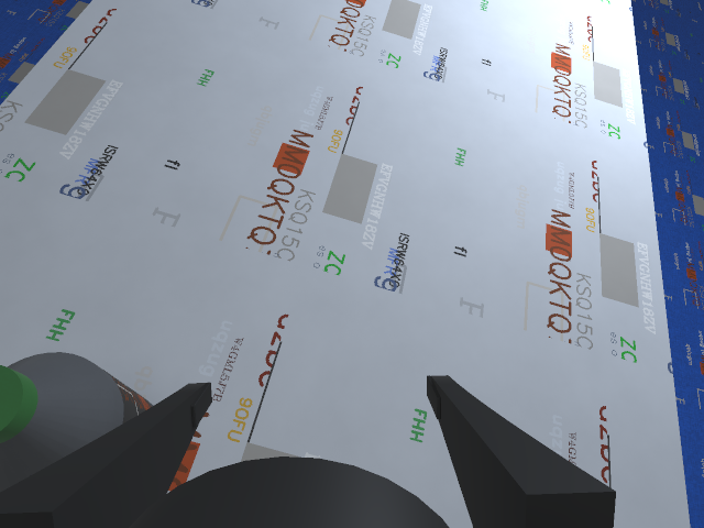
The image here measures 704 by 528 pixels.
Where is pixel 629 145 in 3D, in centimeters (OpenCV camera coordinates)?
(35.7, -15.2, 56.7)

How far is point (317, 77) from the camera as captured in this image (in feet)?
1.719

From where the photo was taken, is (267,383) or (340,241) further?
(340,241)

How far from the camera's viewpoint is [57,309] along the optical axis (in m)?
0.358

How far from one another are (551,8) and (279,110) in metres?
0.481

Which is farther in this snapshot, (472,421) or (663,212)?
(663,212)

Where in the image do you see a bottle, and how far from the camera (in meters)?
[56, 410], 0.198 meters

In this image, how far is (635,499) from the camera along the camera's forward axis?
371 millimetres

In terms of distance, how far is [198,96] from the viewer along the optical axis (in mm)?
480

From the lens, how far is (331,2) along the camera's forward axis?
0.590m

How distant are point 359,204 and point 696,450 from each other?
1.203 metres

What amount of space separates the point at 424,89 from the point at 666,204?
4.382 ft

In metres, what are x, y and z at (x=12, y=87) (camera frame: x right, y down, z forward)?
(-0.945, -0.492, 1.230)

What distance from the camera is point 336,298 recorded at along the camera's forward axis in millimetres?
404

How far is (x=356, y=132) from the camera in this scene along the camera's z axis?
0.497 metres

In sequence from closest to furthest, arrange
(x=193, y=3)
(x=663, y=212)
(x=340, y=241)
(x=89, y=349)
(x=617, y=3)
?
1. (x=89, y=349)
2. (x=340, y=241)
3. (x=193, y=3)
4. (x=617, y=3)
5. (x=663, y=212)

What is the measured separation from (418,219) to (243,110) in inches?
8.84

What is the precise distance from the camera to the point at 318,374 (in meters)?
0.371
